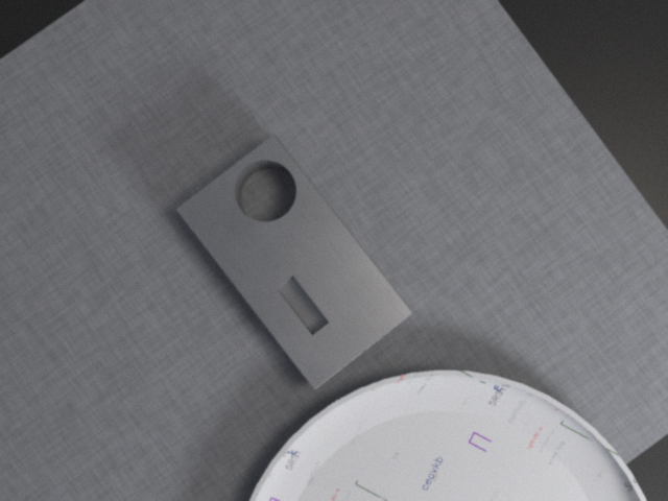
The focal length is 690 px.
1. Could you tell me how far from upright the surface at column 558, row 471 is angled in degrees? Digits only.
90
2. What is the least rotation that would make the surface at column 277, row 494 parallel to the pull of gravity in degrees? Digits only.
66
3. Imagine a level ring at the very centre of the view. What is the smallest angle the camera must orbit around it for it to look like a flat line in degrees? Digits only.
87
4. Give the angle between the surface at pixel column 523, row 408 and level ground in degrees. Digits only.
24
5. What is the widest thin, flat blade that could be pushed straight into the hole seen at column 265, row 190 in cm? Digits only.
4
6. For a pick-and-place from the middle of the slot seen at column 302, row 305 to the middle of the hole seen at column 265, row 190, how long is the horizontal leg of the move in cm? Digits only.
7
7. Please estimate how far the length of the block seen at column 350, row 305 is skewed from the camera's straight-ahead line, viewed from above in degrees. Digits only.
38
